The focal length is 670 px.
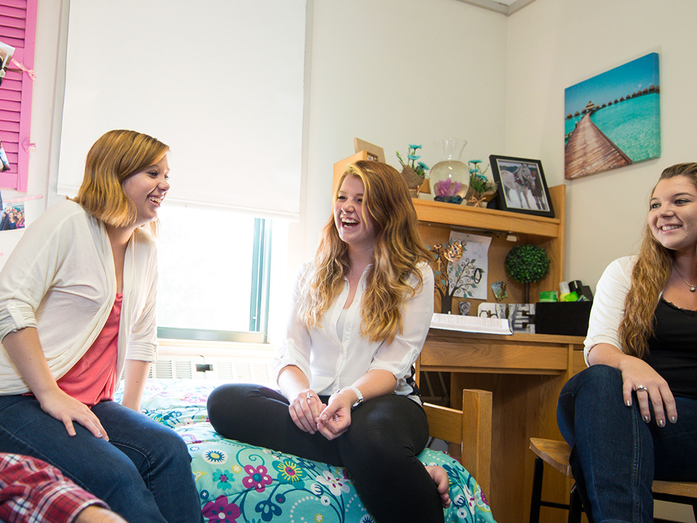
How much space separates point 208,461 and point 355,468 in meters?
0.30

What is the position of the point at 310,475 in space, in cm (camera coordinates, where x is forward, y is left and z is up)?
(138, 8, -44)

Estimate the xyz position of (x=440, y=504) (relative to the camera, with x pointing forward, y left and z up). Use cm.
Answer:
(135, -17, -47)

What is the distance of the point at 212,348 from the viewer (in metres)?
2.67

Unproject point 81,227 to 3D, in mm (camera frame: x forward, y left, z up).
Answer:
(1327, 555, 71)

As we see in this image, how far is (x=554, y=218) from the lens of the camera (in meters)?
3.13

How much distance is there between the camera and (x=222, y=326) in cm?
294

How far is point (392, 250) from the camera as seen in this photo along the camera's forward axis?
1.82 meters

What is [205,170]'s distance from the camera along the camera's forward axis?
104 inches

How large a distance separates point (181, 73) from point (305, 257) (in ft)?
3.05

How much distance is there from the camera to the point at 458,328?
226 cm

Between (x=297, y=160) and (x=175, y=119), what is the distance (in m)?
0.56

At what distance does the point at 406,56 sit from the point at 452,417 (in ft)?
6.84

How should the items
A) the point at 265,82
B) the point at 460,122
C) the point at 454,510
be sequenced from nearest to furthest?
1. the point at 454,510
2. the point at 265,82
3. the point at 460,122

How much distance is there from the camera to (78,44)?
244 cm

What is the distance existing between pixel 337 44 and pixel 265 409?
2.06m

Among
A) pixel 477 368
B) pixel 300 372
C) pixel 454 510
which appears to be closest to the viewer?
pixel 454 510

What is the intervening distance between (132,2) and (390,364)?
1822mm

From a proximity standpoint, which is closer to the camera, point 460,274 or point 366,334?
point 366,334

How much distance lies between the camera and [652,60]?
287cm

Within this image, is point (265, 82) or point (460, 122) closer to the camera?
point (265, 82)

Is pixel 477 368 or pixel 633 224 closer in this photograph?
pixel 477 368

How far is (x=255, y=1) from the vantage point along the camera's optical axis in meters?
2.85
